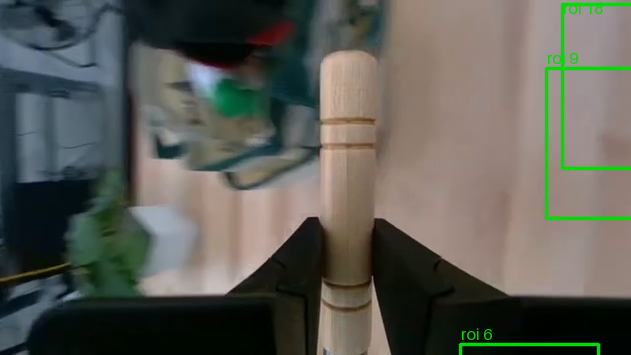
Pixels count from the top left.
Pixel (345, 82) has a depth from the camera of 3.4in.
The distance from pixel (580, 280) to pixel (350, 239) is 7.9in.
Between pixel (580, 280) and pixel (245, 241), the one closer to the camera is pixel (580, 280).
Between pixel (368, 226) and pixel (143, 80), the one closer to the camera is pixel (368, 226).
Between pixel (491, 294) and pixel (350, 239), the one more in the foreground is pixel (491, 294).
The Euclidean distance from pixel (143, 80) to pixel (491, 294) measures 9.7in.
